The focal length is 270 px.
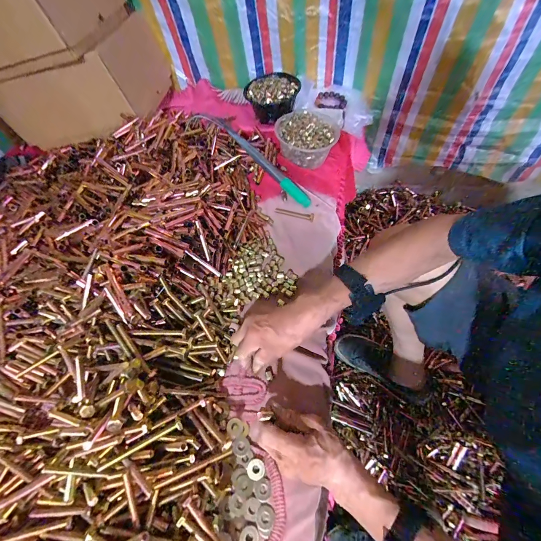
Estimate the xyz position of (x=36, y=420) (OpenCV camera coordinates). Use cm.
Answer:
(-36.7, 23.5, 43.0)

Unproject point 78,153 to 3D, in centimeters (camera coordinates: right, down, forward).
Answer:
(-56.1, -34.0, 79.9)

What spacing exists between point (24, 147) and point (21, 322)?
648 mm

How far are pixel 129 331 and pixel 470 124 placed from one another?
3.698 ft

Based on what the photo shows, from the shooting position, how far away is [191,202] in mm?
555

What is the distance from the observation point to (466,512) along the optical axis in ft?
2.064

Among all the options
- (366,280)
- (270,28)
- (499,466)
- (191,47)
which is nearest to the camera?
(366,280)

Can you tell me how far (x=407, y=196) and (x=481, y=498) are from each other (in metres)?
0.975

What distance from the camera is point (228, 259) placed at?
22.52 inches

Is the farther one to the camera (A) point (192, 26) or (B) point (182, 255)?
(A) point (192, 26)

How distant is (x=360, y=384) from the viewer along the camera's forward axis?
0.760m

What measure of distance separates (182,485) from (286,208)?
1.799ft

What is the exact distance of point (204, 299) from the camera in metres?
0.524

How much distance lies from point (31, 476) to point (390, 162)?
1264 mm

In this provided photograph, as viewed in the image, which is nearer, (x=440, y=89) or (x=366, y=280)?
(x=366, y=280)

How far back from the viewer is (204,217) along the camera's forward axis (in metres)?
0.566

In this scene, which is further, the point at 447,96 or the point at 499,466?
the point at 447,96

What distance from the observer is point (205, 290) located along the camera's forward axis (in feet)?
1.728

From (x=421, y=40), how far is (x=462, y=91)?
7.45 inches

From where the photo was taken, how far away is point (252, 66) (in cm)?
85.4

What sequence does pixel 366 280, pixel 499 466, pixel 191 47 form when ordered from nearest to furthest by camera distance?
pixel 366 280 → pixel 499 466 → pixel 191 47

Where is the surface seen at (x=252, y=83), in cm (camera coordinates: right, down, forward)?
(-5.3, -55.7, 81.6)

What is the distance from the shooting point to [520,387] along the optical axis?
687 mm
